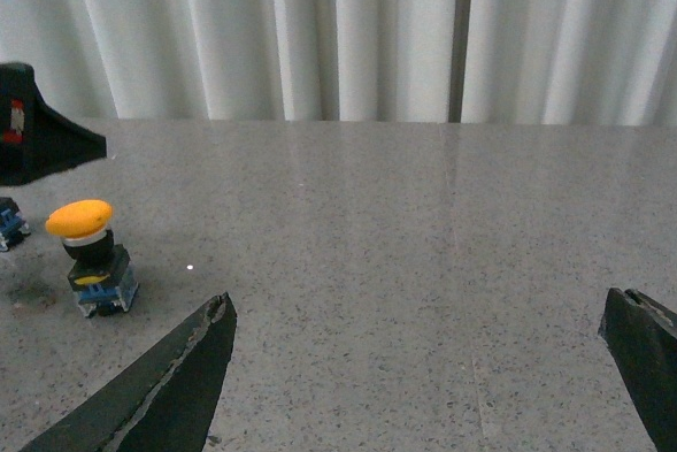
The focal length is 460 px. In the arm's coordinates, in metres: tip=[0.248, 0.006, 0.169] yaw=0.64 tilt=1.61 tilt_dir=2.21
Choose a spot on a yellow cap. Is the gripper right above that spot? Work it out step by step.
Yellow cap: at (85, 217)
Where the gripper would land: below the picture
Error right in the picture ≈ -0.194 m
Error up in the picture ≈ 0.176 m
Picture right, in the arm's axes = (cos(yaw), sin(yaw)) = (cos(0.64), sin(0.64)) = (0.802, 0.597)
Picture up, in the arm's axes = (-sin(yaw), cos(yaw)) = (-0.597, 0.802)
Move = error right × picture right + error up × picture up = -0.194 × (0.802, 0.597) + 0.176 × (-0.597, 0.802) = (-0.261, 0.025) m
New position = tip + move = (0.248, 0.006) + (-0.261, 0.025) = (-0.013, 0.031) m
Length of the move = √((-0.261)² + 0.025²) = 0.262 m
Lined up (within 0.02 m)? 0.262 ≥ 0.02, so no
